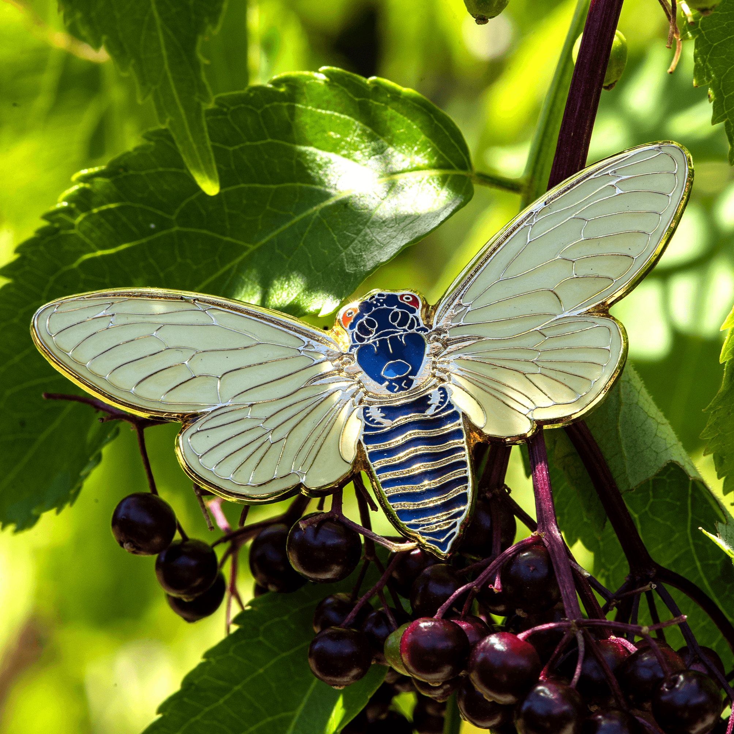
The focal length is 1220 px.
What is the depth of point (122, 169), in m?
0.12
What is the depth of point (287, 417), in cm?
10.1
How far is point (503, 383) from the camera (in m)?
0.10
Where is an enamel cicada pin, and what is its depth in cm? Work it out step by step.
Position in the image: (391, 358)
Opposite edges: (93, 394), (674, 230)
Size in pixels = sqrt((674 - 93)^2 + (394 - 230)^2) = 604 px
Actual size ≈ 5.0 cm
Depth = focal length * actual size / size in pixels = 1220 * 5.0 / 604 = 10.1 cm
